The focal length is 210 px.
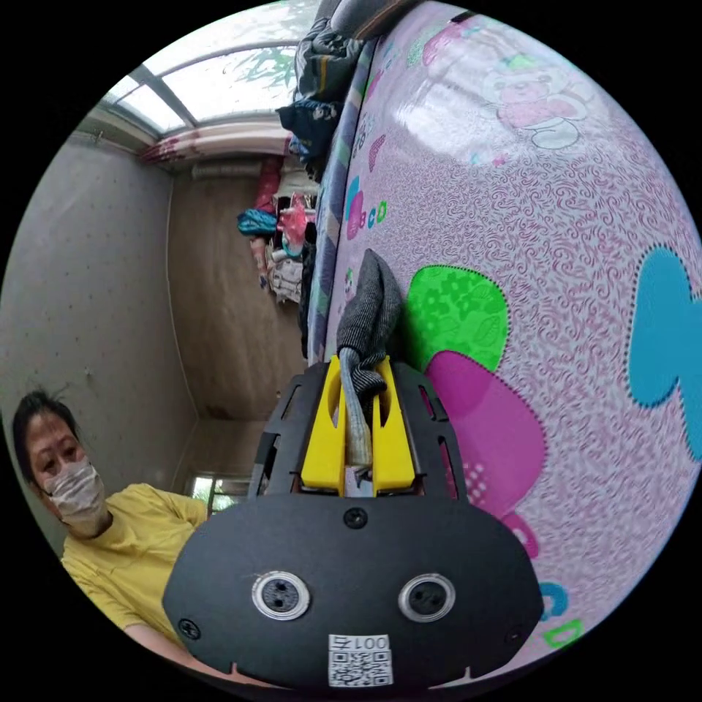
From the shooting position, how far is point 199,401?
9.562 ft

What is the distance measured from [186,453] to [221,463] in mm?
647

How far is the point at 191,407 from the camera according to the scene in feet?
9.155

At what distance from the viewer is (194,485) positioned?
211.2 centimetres

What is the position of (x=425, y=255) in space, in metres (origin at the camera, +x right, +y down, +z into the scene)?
(0.072, -0.103, 0.188)

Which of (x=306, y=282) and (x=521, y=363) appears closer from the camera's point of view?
(x=521, y=363)

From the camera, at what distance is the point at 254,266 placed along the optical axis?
2242 millimetres

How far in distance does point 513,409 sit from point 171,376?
345.6 centimetres

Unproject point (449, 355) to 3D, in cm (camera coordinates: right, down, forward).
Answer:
(7.8, -0.2, 16.0)

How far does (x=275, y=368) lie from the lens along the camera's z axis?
117.85 inches

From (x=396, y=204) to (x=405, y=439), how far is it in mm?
298

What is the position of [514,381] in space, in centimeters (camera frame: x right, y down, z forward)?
(9.5, 1.4, 10.1)

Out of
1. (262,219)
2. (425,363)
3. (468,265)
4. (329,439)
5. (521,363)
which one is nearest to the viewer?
(329,439)

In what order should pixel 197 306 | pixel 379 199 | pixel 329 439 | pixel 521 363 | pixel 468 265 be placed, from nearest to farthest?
1. pixel 329 439
2. pixel 521 363
3. pixel 468 265
4. pixel 379 199
5. pixel 197 306

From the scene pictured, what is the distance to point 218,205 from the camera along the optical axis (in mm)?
1769

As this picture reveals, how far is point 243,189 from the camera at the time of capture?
69.37 inches

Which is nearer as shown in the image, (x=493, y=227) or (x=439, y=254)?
(x=493, y=227)

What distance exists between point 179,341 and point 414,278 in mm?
3418

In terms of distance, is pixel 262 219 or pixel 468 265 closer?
pixel 468 265

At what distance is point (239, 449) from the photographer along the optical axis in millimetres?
2797

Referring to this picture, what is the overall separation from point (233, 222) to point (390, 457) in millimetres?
2888

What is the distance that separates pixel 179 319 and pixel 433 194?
10.877 ft

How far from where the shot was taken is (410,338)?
219mm
